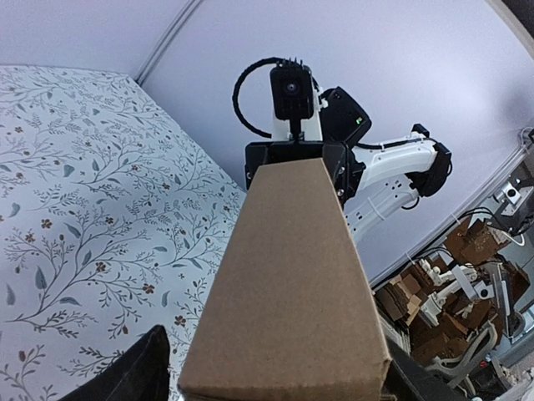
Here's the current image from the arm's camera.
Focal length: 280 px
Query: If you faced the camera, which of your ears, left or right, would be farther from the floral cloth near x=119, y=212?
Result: left
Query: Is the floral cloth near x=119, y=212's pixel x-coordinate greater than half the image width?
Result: no
